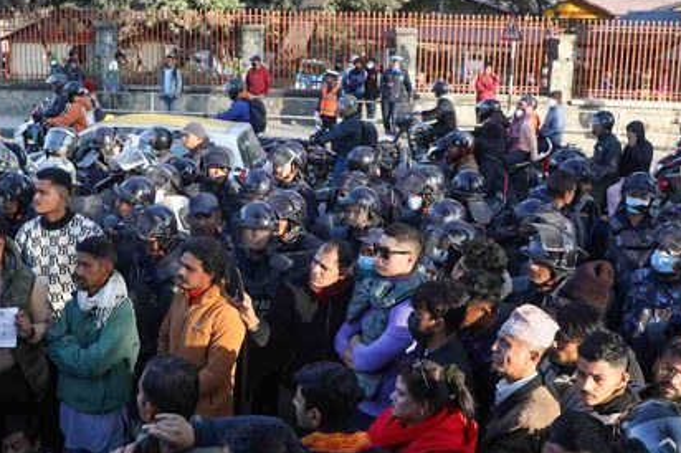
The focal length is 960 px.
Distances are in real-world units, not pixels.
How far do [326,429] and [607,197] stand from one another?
669cm

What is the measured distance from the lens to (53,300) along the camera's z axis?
18.9 ft

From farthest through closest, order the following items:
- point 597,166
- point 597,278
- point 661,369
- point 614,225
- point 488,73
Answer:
point 488,73
point 597,166
point 614,225
point 597,278
point 661,369

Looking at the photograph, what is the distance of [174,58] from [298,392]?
23.1 metres

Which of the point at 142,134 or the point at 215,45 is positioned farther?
the point at 215,45

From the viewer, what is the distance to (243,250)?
6.06m

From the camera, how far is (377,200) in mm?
7038

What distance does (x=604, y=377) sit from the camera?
399 centimetres

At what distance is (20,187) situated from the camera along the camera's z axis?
6910 millimetres

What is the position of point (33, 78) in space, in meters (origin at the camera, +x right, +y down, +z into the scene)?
(-8.36, -4.05, 25.57)

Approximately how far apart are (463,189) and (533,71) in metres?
17.0

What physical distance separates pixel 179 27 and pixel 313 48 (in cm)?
370

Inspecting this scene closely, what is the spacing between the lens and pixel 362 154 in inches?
392

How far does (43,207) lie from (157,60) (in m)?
21.3

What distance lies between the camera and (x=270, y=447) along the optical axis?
2.74m

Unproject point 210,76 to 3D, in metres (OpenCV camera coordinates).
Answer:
(-3.46, -3.99, 25.39)

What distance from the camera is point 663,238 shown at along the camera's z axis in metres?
6.05

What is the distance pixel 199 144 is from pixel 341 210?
3.26m

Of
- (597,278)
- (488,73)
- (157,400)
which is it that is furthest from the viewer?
(488,73)

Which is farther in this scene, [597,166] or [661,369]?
[597,166]

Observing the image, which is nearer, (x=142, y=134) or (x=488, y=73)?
(x=142, y=134)

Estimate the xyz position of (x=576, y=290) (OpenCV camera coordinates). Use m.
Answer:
(1.34, 0.37, 5.65)

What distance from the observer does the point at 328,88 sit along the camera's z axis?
19.0 m
